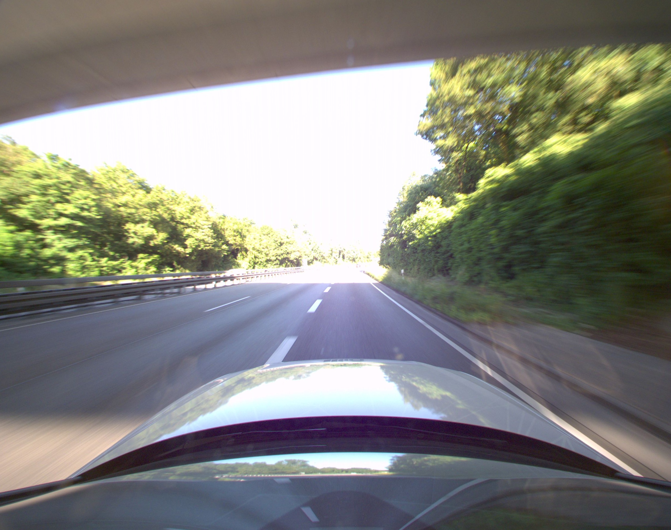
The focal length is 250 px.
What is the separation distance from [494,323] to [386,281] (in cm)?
1254

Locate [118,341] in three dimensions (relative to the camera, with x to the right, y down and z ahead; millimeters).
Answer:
(-4594, 1589, 5213)

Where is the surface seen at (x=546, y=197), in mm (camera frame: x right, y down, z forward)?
(5594, -1767, 6811)

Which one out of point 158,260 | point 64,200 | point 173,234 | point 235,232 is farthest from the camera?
point 235,232

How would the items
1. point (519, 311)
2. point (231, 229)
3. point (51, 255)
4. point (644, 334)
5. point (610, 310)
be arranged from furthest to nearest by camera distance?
point (231, 229) → point (51, 255) → point (519, 311) → point (610, 310) → point (644, 334)

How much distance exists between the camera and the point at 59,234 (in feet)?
90.5

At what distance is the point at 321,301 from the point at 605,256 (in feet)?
27.9

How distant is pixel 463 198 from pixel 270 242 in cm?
6983

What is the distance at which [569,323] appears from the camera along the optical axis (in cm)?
542

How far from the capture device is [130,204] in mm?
30070

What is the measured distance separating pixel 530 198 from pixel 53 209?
1521 inches

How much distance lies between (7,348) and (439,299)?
1026 cm

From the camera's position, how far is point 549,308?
22.0ft

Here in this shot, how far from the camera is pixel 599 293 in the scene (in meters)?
5.70

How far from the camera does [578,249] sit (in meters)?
6.40

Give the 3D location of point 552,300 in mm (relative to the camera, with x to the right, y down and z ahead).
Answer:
(5887, 1010, 6957)

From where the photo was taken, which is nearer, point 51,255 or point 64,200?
point 51,255

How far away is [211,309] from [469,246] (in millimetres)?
11606

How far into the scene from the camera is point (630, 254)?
5.97 meters

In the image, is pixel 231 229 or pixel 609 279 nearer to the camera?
pixel 609 279

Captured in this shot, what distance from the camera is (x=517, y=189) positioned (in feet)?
31.5

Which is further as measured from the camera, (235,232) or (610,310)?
(235,232)

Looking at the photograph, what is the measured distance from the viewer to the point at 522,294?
806cm
